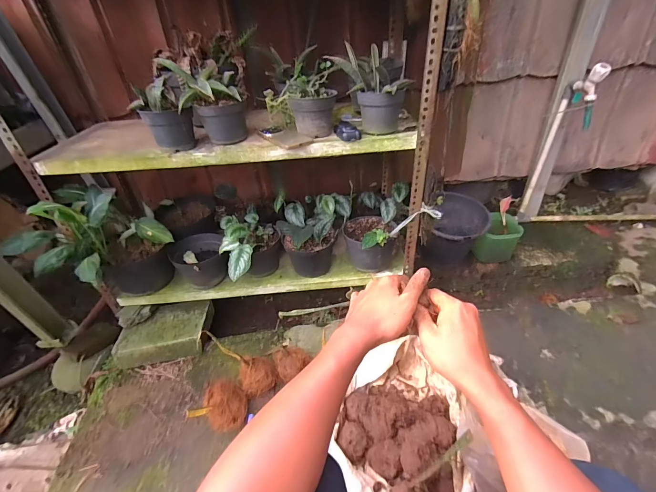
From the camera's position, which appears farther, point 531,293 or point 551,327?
point 531,293

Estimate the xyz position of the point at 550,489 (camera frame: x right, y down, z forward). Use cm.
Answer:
(20.4, 22.3, 29.1)

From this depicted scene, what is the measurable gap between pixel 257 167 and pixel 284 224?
0.406 meters

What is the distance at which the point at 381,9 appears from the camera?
96.1 centimetres

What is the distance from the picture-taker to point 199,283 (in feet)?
3.444

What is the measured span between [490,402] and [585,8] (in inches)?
51.55

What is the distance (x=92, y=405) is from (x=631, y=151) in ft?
7.063

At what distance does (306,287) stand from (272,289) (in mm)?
112

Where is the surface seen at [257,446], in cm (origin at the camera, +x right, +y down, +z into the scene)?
(-6.4, 18.4, 29.1)

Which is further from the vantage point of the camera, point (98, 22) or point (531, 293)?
point (531, 293)

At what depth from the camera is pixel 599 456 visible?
2.492 ft

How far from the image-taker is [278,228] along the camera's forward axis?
108.7 centimetres

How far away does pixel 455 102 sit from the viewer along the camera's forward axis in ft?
3.950

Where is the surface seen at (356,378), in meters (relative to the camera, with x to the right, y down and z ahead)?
(0.077, 0.361, 0.867)

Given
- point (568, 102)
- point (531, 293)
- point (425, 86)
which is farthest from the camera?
point (531, 293)

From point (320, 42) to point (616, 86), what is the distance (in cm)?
111.3

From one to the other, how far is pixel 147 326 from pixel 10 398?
0.477 meters

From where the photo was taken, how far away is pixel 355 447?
719 millimetres

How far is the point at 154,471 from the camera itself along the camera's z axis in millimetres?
753

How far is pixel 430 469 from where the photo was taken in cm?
65.7

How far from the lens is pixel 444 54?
2.214ft

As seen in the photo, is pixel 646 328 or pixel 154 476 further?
pixel 646 328

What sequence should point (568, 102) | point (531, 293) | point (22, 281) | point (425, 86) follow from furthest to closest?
1. point (531, 293)
2. point (568, 102)
3. point (22, 281)
4. point (425, 86)
